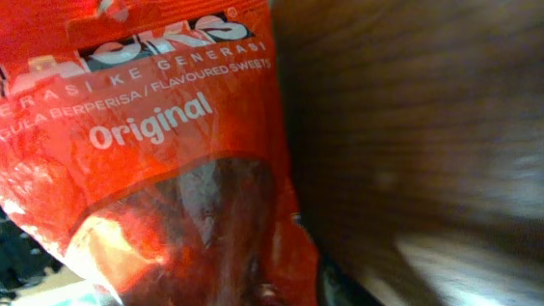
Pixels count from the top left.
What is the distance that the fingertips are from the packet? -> 0.059 m.
